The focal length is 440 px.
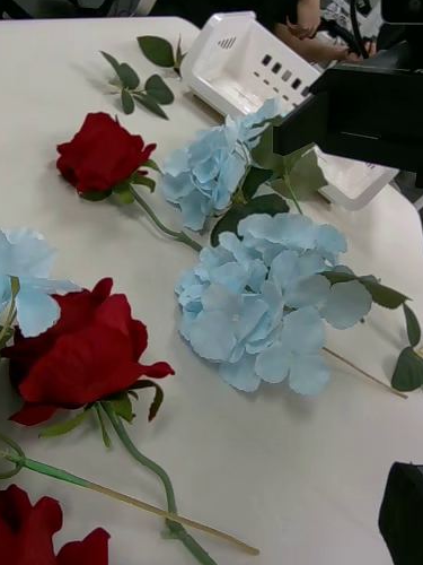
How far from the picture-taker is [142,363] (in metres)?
0.320

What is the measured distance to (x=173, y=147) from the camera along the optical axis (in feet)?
1.824

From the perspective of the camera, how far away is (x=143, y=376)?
0.310 m

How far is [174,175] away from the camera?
1.427 feet

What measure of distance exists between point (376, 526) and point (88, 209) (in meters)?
0.347

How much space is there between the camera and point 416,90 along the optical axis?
268 millimetres

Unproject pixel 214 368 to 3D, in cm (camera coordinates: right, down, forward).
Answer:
(0.2, 6.8, 35.8)

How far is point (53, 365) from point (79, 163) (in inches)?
8.35

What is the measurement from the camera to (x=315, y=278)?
0.332 meters

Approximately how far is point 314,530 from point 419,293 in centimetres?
49.2

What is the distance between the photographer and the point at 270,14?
4.666 feet

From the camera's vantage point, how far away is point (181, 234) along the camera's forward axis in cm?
43.6

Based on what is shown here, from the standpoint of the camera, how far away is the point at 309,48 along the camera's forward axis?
1.464 m

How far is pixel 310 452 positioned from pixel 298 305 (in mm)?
121

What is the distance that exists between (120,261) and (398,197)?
0.845 meters

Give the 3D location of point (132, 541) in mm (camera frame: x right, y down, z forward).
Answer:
(-43, 140, 243)

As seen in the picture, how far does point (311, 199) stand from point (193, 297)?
40.7 cm

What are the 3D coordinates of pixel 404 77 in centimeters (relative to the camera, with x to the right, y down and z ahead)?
(11.8, -12.6, 26.9)

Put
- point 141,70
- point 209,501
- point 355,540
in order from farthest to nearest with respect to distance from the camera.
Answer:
1. point 141,70
2. point 355,540
3. point 209,501

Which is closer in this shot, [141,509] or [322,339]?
[141,509]

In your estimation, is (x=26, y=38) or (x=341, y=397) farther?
(x=26, y=38)

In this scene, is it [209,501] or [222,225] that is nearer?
[209,501]

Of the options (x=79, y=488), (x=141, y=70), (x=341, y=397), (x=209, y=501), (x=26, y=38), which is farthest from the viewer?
(x=141, y=70)
